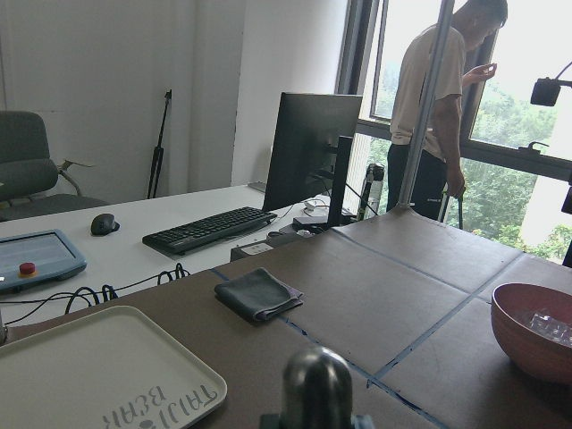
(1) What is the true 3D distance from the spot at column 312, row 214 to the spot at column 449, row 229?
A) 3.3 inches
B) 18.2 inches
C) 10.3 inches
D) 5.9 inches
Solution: B
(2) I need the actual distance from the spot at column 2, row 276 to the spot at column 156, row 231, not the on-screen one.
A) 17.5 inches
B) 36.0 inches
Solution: A
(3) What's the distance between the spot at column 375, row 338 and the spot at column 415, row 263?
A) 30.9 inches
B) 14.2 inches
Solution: B
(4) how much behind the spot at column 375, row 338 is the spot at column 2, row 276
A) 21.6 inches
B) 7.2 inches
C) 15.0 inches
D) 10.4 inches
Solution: B
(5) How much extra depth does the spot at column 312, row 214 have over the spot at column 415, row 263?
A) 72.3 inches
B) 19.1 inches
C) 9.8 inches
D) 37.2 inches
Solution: B
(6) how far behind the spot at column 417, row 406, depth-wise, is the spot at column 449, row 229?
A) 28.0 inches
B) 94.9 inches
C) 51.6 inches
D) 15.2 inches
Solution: A
